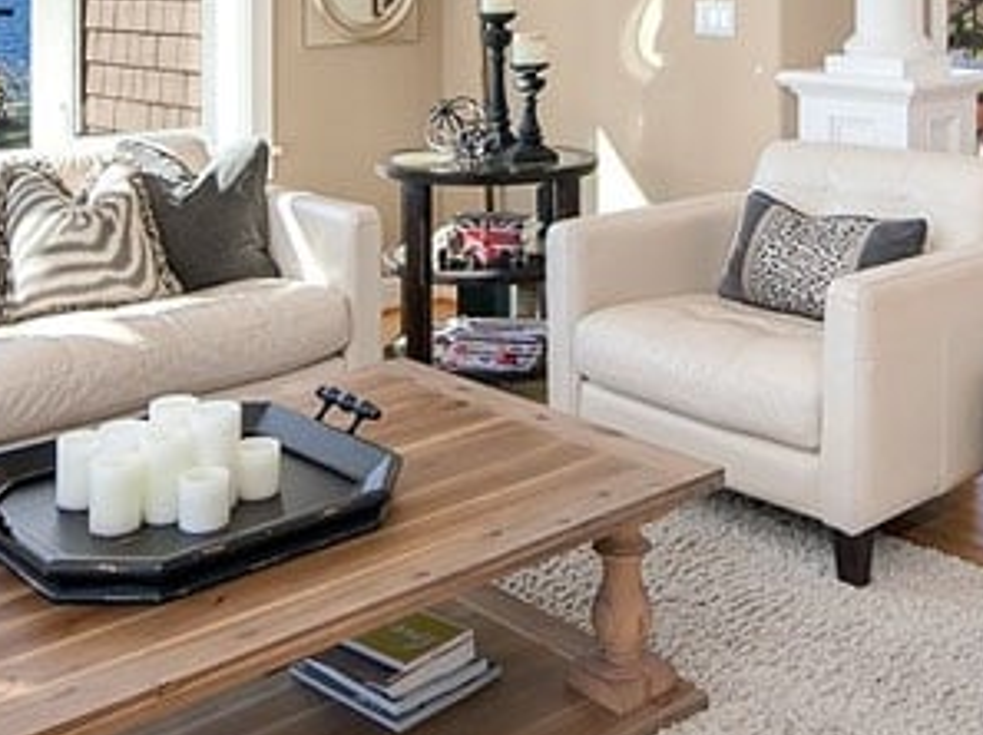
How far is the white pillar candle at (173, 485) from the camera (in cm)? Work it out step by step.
Edge pixels: (169, 433), (168, 527)
Actual span ~ 13.2 cm
Span in the image = sqrt((169 - 168)**2 + (527 - 433)**2) = 94 px
Focal length ~ 1580 px
Depth = focal length * actual span / span in the image = 1580 * 13.2 / 94 = 221.9 cm
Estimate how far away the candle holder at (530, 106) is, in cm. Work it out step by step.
Edge pixels: (527, 63), (535, 162)
Actual span ~ 28.9 cm
Span in the image = sqrt((535 - 527)**2 + (162 - 63)**2) = 99 px
Depth = focal length * actual span / span in the image = 1580 * 28.9 / 99 = 461.2 cm
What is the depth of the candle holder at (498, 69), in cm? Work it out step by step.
Edge pixels: (503, 10), (503, 145)
Actual span ~ 39.5 cm
Span in the image = 145 - 10 = 135 px
Depth = focal length * actual span / span in the image = 1580 * 39.5 / 135 = 462.3 cm
